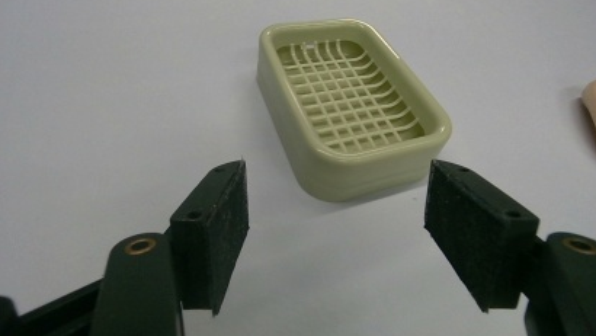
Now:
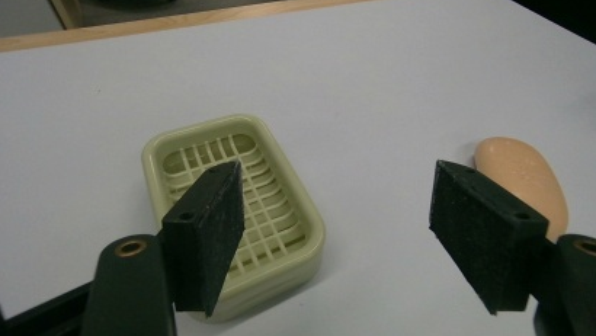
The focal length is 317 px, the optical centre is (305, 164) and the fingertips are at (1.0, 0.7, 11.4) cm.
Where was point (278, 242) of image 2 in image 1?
[394, 133]
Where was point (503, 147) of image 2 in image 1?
out of view
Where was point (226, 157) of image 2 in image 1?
[334, 60]
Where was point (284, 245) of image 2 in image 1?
[399, 136]
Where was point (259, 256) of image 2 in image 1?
[374, 138]
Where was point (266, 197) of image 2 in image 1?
[378, 97]
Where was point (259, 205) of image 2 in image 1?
[372, 103]
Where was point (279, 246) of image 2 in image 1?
[395, 136]
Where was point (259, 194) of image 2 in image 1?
[371, 93]
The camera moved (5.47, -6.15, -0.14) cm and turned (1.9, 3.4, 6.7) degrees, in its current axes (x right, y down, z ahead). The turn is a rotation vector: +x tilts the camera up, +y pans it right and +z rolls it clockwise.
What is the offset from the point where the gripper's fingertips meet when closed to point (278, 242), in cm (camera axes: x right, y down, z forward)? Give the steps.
In image 1: (394, 133)
Lens distortion: small
Without the rotation = (394, 133) rotated by (-1.9, -3.4, -6.7) degrees = (370, 135)
Disparity in y = 135 − 242 = -107 px
Pixels from centre = 135 − 164 = -29 px
Depth = (focal length × move down − pixels from centre × move ahead) / disparity = (317 × (-6.15) − (-29) × (-0.14)) / (-107) = (-1949.55 − 4.06) / (-107) = -1953.61 / (-107) = 18.3 cm
Right of the camera = (x − centre x) × depth / focal length = (278 − 305) × 18.3 / 317 = -1.6 cm
Down from the camera = (y − centre y) × depth / focal length = (242 − 164) × 18.3 / 317 = 4.5 cm
From the fingertips = (right, down, depth) − fingertips = (-1.6, 4.5, 18.3) − (1.0, 0.7, 11.4) = (-2.6, 3.8, 6.9) cm
Between the fingers? no
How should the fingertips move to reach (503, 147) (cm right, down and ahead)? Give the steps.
In image 1: out of view, so can't triangulate
Estimated depth ≈ 24.7 cm
Right of the camera ≈ 15.6 cm
Down from the camera ≈ -1.3 cm
From the fingertips = (right, down, depth) − fingertips = (15.6, -1.3, 24.7) − (1.0, 0.7, 11.4) = (14.6, -2.0, 13.3) cm
Between the fingers? no
